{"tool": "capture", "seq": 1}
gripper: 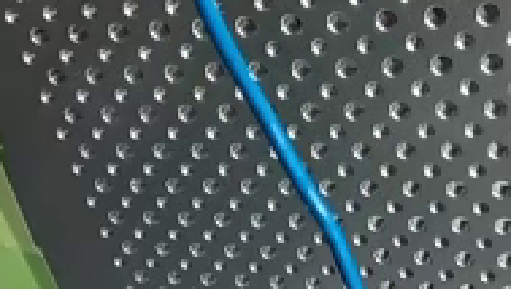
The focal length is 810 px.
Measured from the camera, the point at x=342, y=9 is 31.6 centimeters away.
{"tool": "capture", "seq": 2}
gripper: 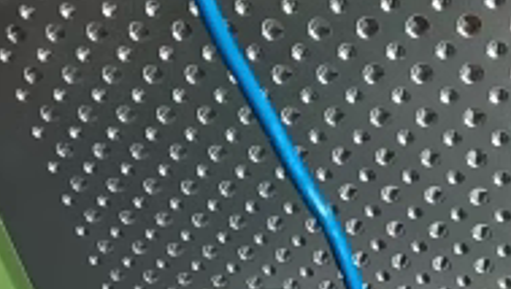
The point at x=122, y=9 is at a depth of 34.9 centimeters.
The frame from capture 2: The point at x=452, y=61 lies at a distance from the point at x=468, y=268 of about 11.0 centimeters.
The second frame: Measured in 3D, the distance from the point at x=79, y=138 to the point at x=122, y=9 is 7.8 centimeters.
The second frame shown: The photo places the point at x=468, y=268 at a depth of 36.6 centimeters.
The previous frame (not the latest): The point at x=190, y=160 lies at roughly 38.8 centimeters from the camera.
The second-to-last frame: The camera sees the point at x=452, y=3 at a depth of 29.7 centimeters.
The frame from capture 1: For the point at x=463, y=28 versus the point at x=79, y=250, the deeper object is the point at x=79, y=250.
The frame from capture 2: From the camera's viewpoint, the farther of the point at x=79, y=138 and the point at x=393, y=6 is the point at x=79, y=138.
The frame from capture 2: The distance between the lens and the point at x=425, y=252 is 37.0 centimeters.
